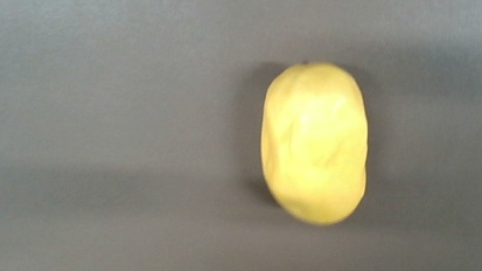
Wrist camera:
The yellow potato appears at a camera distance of 8 inches.
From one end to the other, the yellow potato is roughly 3 inches.
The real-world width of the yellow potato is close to 2 inches.
